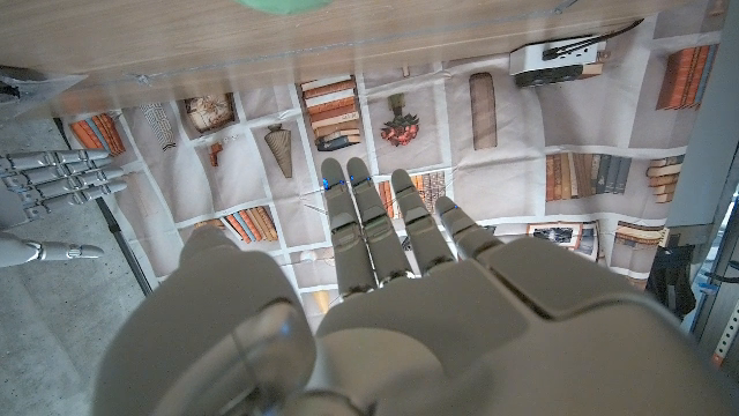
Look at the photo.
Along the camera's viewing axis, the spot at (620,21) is 43.4 centimetres out.
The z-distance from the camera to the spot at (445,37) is 40.2 centimetres.
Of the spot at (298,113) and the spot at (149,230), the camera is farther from the spot at (149,230).
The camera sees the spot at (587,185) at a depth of 63.8 centimetres.
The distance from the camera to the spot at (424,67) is 60.0 centimetres.
